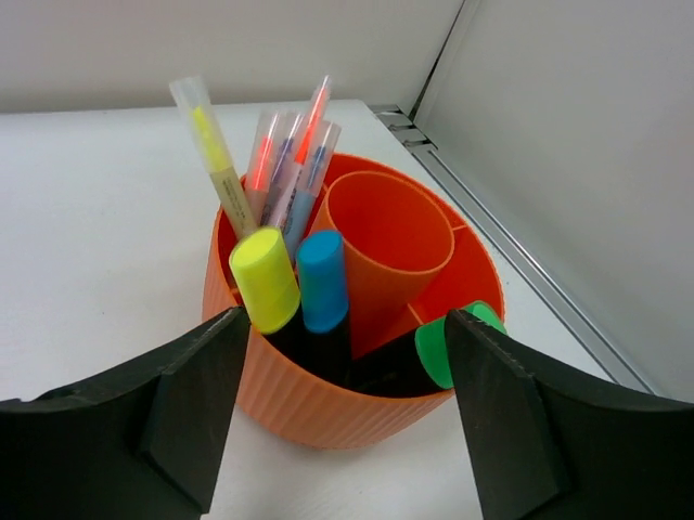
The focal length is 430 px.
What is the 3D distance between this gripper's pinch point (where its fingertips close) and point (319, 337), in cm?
2.7

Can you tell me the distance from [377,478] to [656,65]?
40.7 centimetres

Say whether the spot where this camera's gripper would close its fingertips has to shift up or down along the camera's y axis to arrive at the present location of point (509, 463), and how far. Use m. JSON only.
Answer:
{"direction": "down", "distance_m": 0.023}

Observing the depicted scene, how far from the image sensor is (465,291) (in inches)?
9.54

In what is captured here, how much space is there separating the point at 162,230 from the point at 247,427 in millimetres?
145

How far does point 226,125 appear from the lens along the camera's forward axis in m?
0.383

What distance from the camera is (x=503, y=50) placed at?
1.529ft

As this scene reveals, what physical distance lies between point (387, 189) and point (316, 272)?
0.076 meters

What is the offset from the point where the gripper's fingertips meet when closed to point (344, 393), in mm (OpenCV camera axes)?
(0, 29, 9)

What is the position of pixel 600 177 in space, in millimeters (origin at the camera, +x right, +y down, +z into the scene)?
(259, -82, 426)

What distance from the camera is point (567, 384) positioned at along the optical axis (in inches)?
3.10

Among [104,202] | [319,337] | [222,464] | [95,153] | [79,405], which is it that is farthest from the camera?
[95,153]

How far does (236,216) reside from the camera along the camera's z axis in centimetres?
18.8

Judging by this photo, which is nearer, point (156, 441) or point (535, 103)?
point (156, 441)

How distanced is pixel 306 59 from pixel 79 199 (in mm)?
253

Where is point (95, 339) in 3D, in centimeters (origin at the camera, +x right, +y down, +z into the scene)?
(-13.5, 4.4, 23.0)

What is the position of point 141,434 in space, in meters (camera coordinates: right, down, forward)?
(-0.037, 0.032, 0.077)

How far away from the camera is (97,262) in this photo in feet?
0.848

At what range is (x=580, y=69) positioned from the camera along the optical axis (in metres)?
0.413

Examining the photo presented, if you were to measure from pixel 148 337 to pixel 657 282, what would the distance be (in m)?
0.451

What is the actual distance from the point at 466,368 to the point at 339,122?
1.219 feet

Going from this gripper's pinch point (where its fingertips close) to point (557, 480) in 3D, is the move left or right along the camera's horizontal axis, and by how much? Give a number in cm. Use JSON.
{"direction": "right", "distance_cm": 3.5}

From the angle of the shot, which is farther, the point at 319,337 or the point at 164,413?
the point at 319,337

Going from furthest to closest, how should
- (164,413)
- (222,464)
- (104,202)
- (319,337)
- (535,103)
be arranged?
(535,103), (104,202), (222,464), (319,337), (164,413)

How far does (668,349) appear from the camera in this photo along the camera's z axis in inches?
16.50

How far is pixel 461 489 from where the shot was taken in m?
0.248

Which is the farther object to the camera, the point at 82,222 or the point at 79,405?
the point at 82,222
